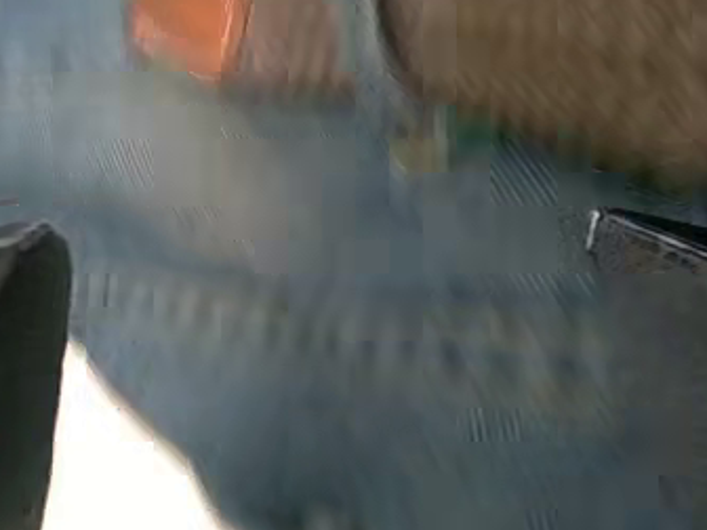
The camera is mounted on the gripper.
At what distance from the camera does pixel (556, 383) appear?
Around 118 mm.
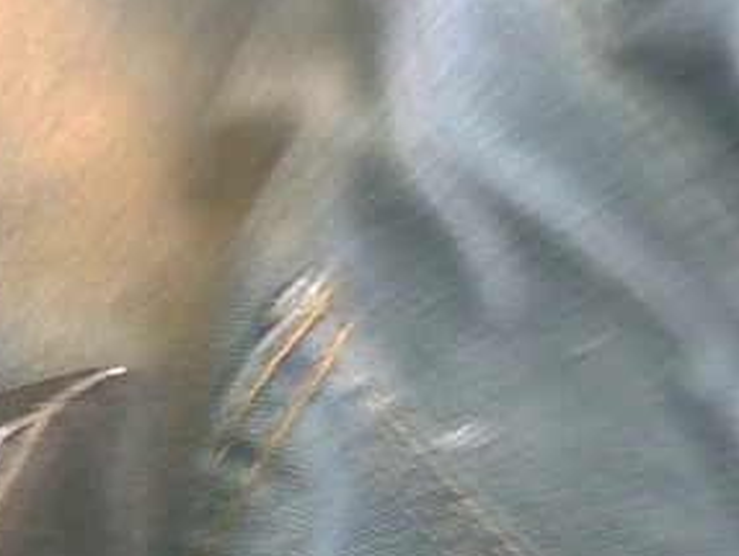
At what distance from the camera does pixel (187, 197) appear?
Around 184 mm.
